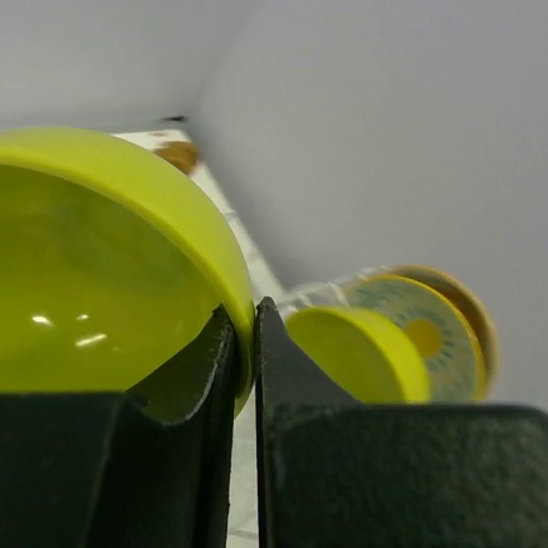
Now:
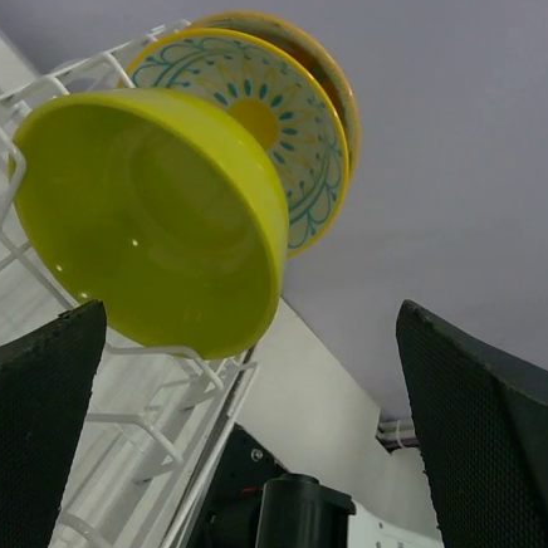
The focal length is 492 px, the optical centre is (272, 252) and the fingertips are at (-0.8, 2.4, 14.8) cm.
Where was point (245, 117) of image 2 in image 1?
[415, 332]
